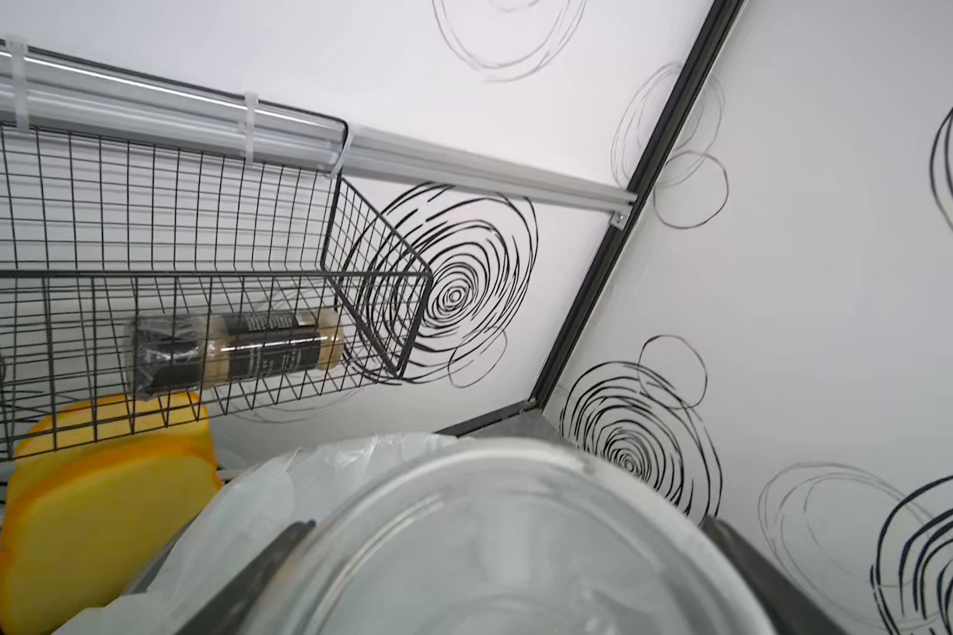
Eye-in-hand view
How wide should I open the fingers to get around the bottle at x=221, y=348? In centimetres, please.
3.6
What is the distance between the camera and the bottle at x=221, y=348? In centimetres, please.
23.1
